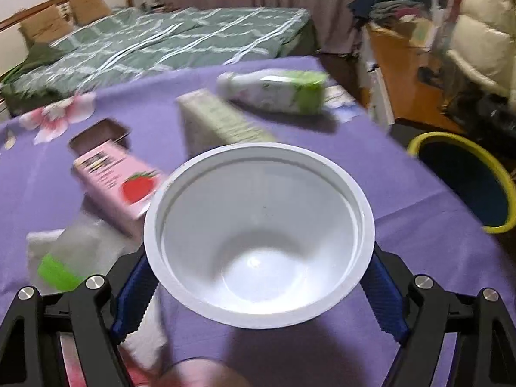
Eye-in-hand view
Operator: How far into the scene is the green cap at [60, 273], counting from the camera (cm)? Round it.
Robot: ~12 centimeters
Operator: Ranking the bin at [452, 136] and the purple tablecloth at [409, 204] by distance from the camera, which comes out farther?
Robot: the bin
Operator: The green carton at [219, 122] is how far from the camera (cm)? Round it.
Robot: ~21 centimeters
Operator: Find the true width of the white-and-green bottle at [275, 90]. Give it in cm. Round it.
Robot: ~6 centimeters
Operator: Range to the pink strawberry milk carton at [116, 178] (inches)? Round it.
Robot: ~8 inches
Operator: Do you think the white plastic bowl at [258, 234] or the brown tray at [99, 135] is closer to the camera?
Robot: the white plastic bowl
